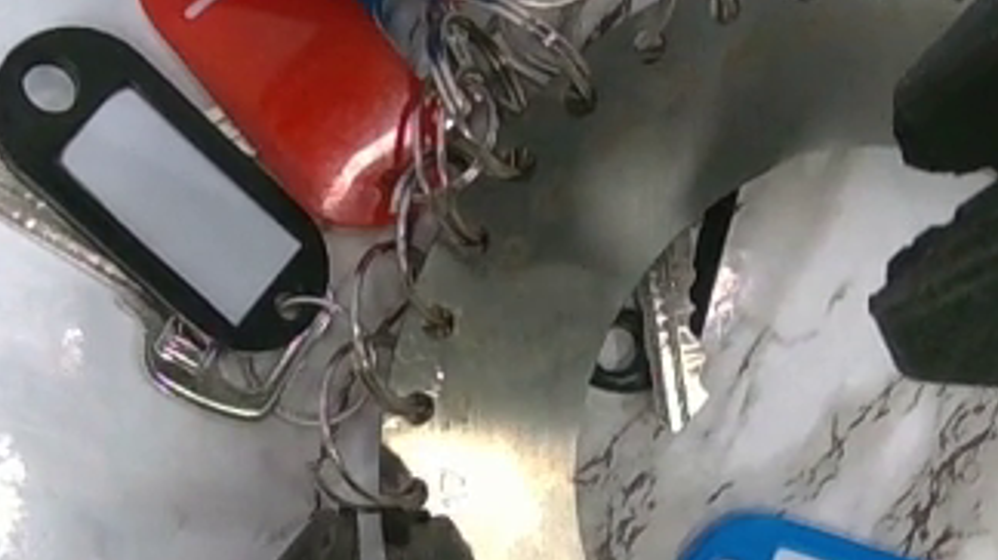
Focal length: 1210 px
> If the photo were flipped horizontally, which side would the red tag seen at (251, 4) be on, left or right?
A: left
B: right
B
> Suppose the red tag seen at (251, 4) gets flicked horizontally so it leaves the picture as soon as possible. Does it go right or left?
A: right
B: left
B
